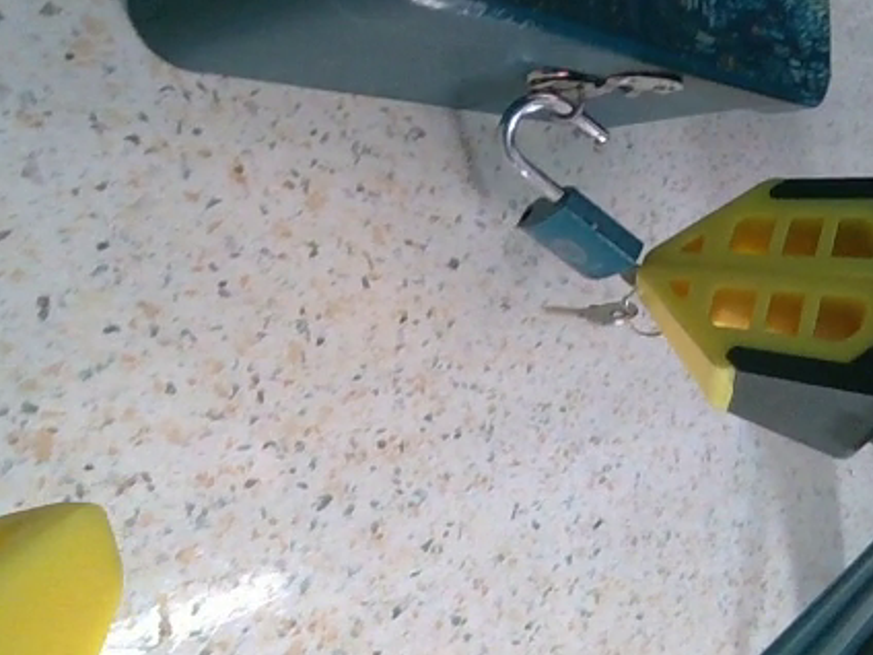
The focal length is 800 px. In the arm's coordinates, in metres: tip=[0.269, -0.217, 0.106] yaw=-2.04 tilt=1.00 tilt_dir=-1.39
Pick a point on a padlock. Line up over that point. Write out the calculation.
Padlock: pixel (565, 219)
Where the gripper would land: (134, 450)
Offset right in the image ≈ 0.083 m
Offset up in the image ≈ 0.049 m
Image right, in the arm's axes = (cos(yaw), sin(yaw)) = (cos(-2.04), sin(-2.04)) = (-0.452, -0.892)
Image up, in the arm's axes = (-sin(yaw), cos(yaw)) = (0.892, -0.452)
Move = offset right × image right + offset up × image up = 0.083 × (-0.452, -0.892) + 0.049 × (0.892, -0.452) = (0.006, -0.096) m
Goal = tip + move = (0.269, -0.217) + (0.006, -0.096) = (0.275, -0.313) m
Length of the move = √(0.006² + (-0.096)²) = 0.096 m
Lined up to begin with (within 0.02 m)? 0.096 ≥ 0.02, so no
